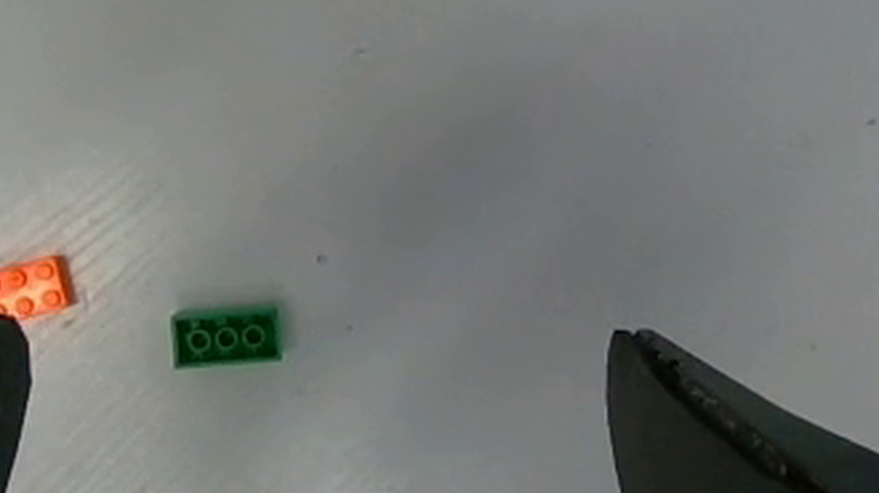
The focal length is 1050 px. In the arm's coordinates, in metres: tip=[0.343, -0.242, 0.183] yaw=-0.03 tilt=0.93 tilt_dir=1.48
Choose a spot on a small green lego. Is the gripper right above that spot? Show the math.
Small green lego: pixel (227, 339)
Spot straight below the gripper: (292, 303)
Gap right in the image ≈ -0.019 m
Gap up in the image ≈ -0.011 m
Image right, in the arm's axes = (cos(yaw), sin(yaw)) = (cos(-0.03), sin(-0.03)) = (1.000, -0.030)
Image up, in the arm's axes = (-sin(yaw), cos(yaw)) = (0.030, 1.000)
Move = gap right * image right + gap up * image up = -0.019 * (1.000, -0.030) + (-0.011) * (0.030, 1.000) = (-0.019, -0.010) m
Target = tip + move = (0.343, -0.242) + (-0.019, -0.010) = (0.324, -0.252) m
Length of the move = sqrt((-0.019)^2 + (-0.010)^2) = 0.021 m
Lined up (within 0.02 m)? 0.021 >= 0.02, so no
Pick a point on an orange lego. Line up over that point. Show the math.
Orange lego: pixel (25, 286)
Spot straight below the gripper: (292, 303)
Gap right in the image ≈ -0.079 m
Gap up in the image ≈ 0.005 m
Image right, in the arm's axes = (cos(yaw), sin(yaw)) = (cos(-0.03), sin(-0.03)) = (1.000, -0.030)
Image up, in the arm's axes = (-sin(yaw), cos(yaw)) = (0.030, 1.000)
Move = gap right * image right + gap up * image up = -0.079 * (1.000, -0.030) + 0.005 * (0.030, 1.000) = (-0.079, 0.007) m
Target = tip + move = (0.343, -0.242) + (-0.079, 0.007) = (0.264, -0.235) m
Length of the move = sqrt((-0.079)^2 + 0.007^2) = 0.079 m
Lined up already (within 0.02 m)? 0.079 >= 0.02, so no
